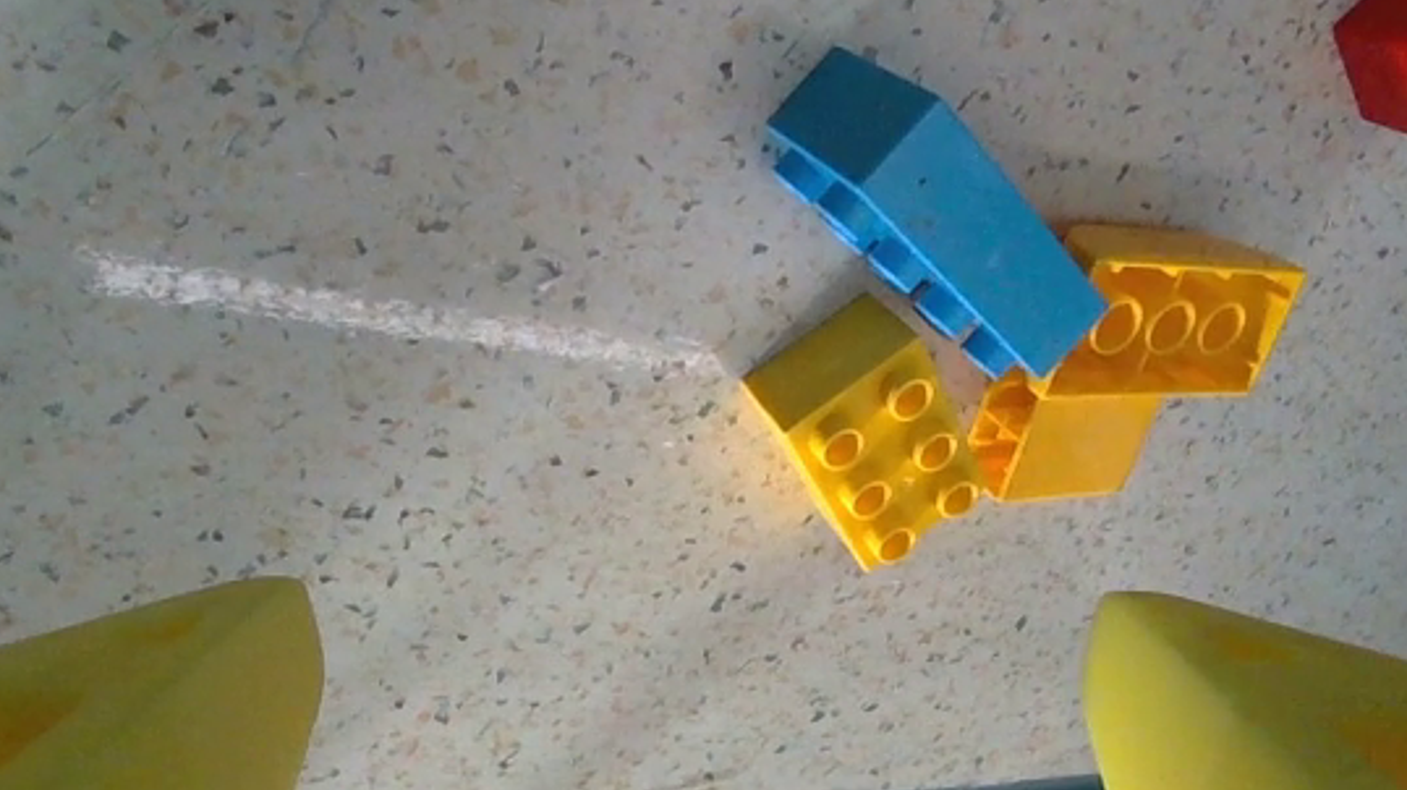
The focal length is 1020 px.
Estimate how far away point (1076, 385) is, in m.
0.208
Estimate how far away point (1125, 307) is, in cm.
20.7
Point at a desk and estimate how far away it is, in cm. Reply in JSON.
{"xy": [375, 32], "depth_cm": 14.8}
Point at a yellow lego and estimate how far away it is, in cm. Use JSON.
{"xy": [872, 430], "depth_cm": 19.4}
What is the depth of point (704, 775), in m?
0.254
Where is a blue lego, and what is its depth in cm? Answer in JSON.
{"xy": [932, 205], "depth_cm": 16.1}
